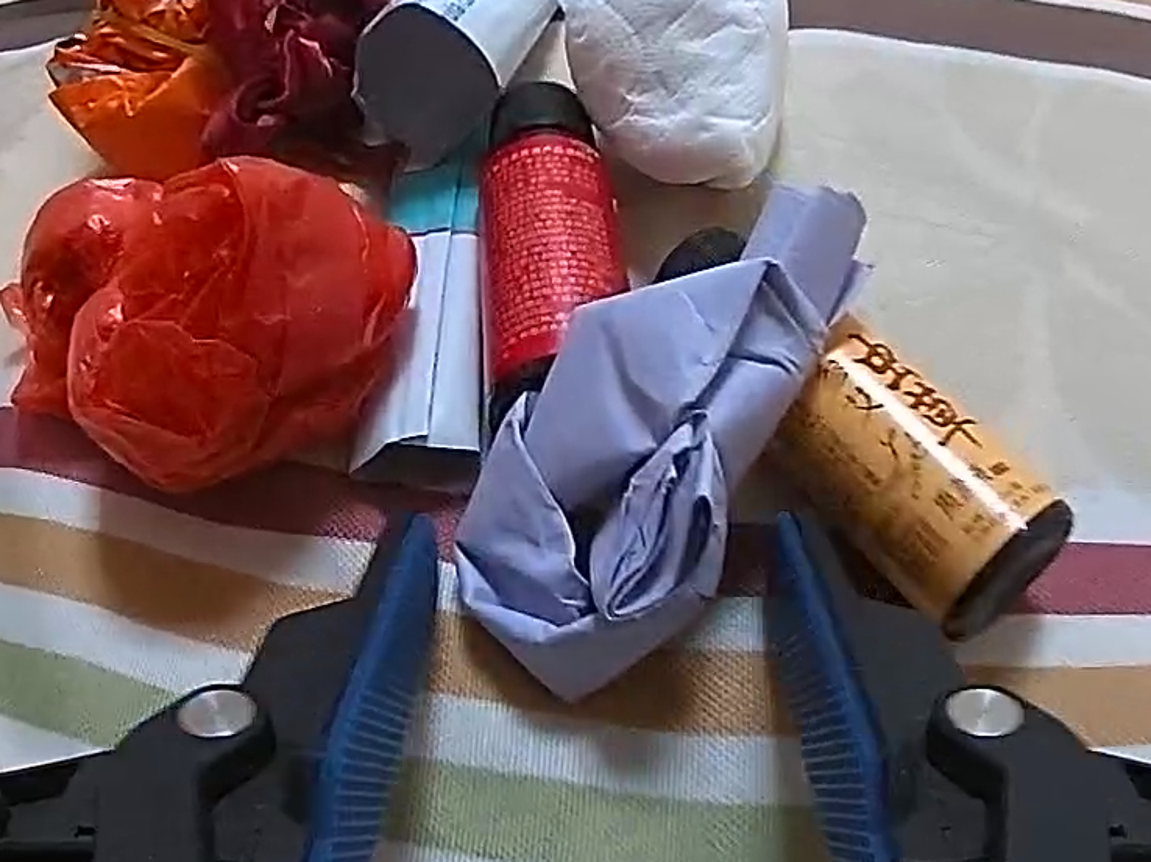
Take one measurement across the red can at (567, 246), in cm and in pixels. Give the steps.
Physical size ≈ 2.2 cm
Edge pixels: (483, 250), (620, 244)
Size in pixels = √((620 - 483)² + (250 - 244)²) = 137 px
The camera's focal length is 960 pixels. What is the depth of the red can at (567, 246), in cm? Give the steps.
Depth = focal length × physical size / size in pixels = 960 × 2.2 / 137 = 15.4 cm
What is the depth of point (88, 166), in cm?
20.0
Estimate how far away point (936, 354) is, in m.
0.152
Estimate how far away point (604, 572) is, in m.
0.110
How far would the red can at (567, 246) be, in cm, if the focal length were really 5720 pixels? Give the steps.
Depth = focal length × physical size / size in pixels = 5720 × 2.2 / 137 = 91.9 cm
